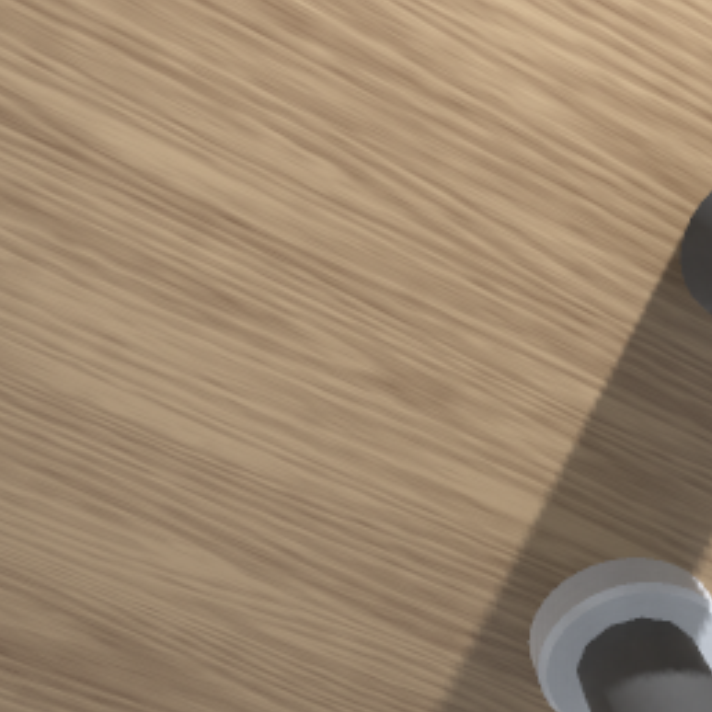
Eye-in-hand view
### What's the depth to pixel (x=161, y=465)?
0.372m

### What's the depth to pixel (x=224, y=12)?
0.297m

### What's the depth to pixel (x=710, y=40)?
0.311m

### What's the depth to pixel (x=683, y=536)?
0.403m

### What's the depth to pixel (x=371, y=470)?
0.379m

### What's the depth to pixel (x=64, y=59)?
0.300m

